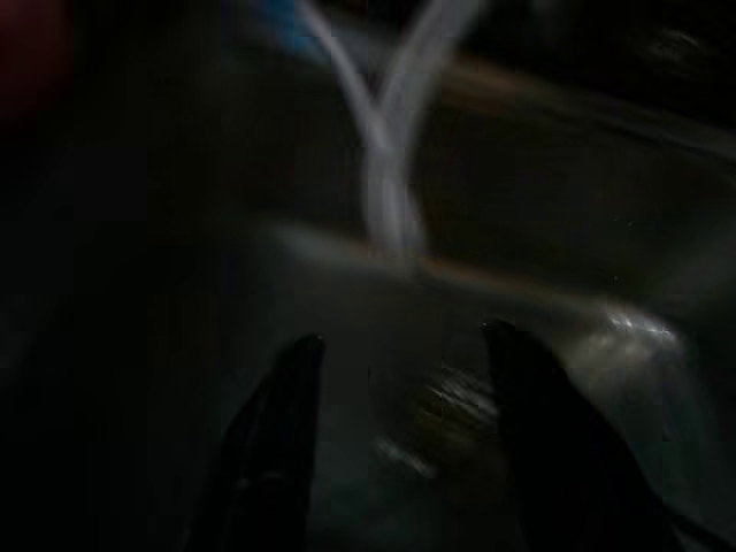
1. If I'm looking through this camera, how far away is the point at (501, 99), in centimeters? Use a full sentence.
In this image, the depth of the point at (501, 99) is roughly 35.1 centimeters.
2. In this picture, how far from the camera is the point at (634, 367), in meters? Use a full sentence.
The camera sees the point at (634, 367) at a depth of 0.456 meters.
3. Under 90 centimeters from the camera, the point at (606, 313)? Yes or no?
Yes
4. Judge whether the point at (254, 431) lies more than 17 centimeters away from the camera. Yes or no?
No
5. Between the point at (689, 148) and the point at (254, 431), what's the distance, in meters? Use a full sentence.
The vector from the point at (689, 148) to the point at (254, 431) has a length of 0.408 meters.
